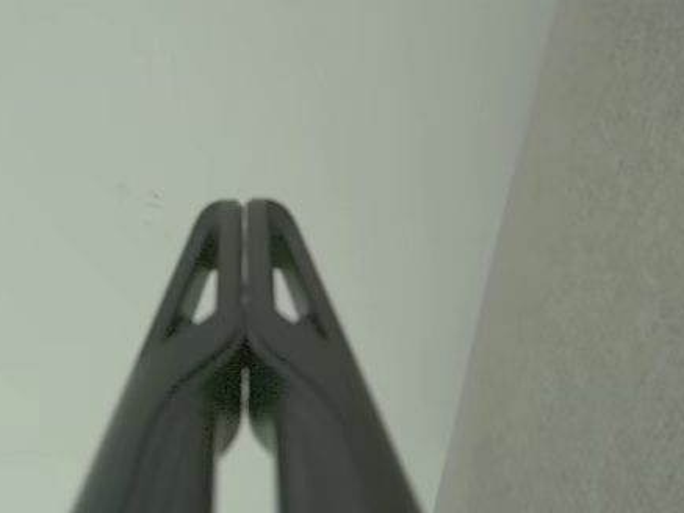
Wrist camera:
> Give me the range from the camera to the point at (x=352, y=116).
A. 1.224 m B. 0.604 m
B. 0.604 m
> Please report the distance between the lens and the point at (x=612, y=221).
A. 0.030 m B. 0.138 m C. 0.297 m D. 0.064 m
C. 0.297 m
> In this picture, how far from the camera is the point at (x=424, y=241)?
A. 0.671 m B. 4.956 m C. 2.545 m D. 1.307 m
A. 0.671 m
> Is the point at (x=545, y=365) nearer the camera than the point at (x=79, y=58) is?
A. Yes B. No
A. Yes
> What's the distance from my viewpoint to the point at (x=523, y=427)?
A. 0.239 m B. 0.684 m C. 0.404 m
C. 0.404 m
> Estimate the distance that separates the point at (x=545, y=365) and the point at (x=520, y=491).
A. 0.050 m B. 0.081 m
B. 0.081 m
